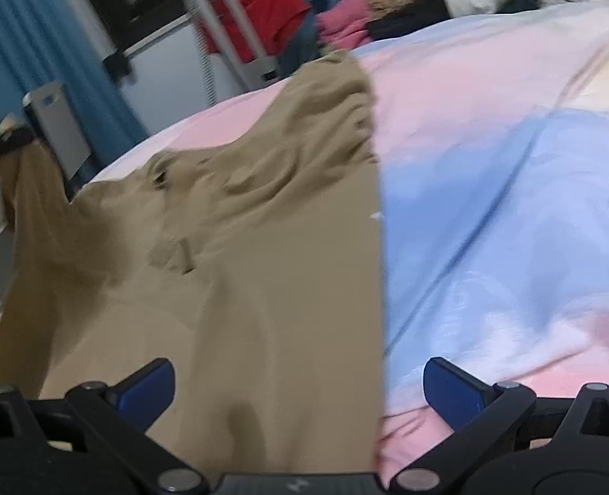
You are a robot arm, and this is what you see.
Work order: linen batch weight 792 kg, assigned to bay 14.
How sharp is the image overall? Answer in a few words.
Somewhat soft and slightly blurry.
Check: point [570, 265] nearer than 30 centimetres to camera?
Yes
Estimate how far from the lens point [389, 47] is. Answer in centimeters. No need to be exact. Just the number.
53
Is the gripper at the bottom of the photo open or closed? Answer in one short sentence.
The gripper is open.
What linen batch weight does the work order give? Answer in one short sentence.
The linen batch weight is 792 kg.
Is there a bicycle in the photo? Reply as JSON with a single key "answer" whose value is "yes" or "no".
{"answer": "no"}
